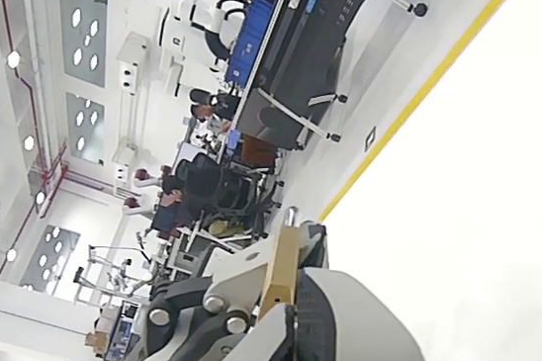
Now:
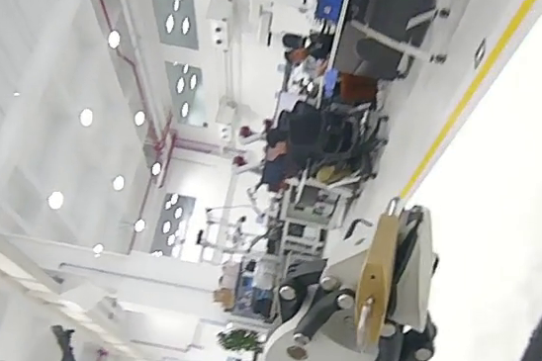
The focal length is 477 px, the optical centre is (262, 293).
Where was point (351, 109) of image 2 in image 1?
[249, 170]
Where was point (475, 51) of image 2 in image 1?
[366, 136]
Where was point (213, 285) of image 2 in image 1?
[86, 327]
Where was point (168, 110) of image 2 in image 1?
[63, 140]
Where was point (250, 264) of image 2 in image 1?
[130, 309]
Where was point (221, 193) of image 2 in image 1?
[108, 232]
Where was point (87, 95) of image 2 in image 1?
out of view
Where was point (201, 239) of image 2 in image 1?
[79, 278]
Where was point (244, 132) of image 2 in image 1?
[141, 174]
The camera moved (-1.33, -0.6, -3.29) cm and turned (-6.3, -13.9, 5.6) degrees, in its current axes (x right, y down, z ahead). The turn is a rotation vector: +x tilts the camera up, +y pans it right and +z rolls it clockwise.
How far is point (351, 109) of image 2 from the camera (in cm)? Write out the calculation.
In image 1: (249, 170)
Lens distortion: small
With the camera's turn undone = (249, 170) rotated by (6.3, 13.9, -5.6) degrees = (352, 105)
Shift in y = 105 − 109 = -4 px, too small to triangulate
Depth ≈ 528.3 cm
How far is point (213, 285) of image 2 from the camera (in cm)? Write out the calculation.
In image 1: (86, 327)
Lens distortion: small
With the camera's turn undone = (86, 327) rotated by (6.3, 13.9, -5.6) degrees = (211, 284)
Shift in x = 211 − 213 = -2 px, too small to triangulate
Depth ≈ 601.0 cm
